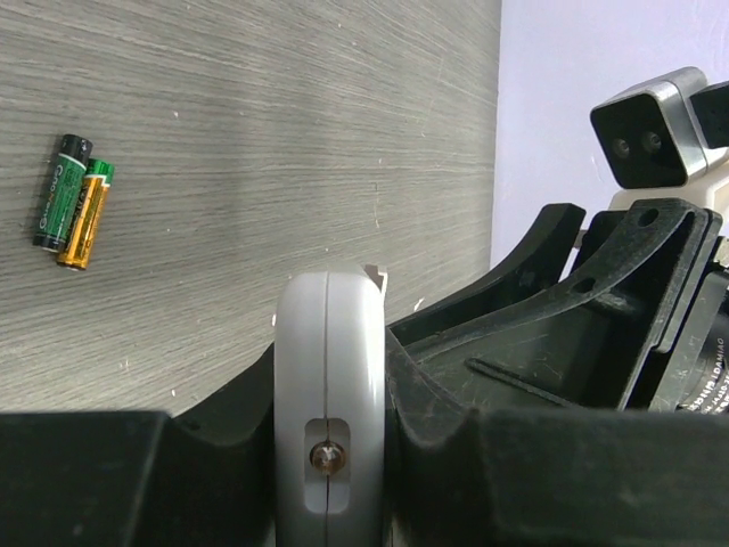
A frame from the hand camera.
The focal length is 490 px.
> Say the depth of pixel (460, 52). Reply in plain English.
The estimated depth of pixel (460, 52) from the camera is 22.0 in.
> Say the depth of pixel (145, 214). Reply in plain English.
The estimated depth of pixel (145, 214) from the camera is 8.3 in.
> Say the depth of pixel (693, 30). Reply in plain English.
The estimated depth of pixel (693, 30) from the camera is 24.1 in.
> Say the depth of pixel (183, 344). Reply in plain English.
The estimated depth of pixel (183, 344) from the camera is 9.3 in.
> Say the depth of pixel (179, 383). Reply in plain English.
The estimated depth of pixel (179, 383) from the camera is 9.3 in.
> Say the depth of pixel (525, 179). Reply in plain English.
The estimated depth of pixel (525, 179) from the camera is 28.6 in.
> How far into the scene is pixel (152, 302), counting from the camera? Reply in plain English.
Measured from the camera, pixel (152, 302) is 8.6 in away.
> What's the as-the-crow-flies distance from pixel (152, 302) to pixel (183, 344)? Reply in plain English.
The direct distance between pixel (152, 302) and pixel (183, 344) works out to 1.2 in.
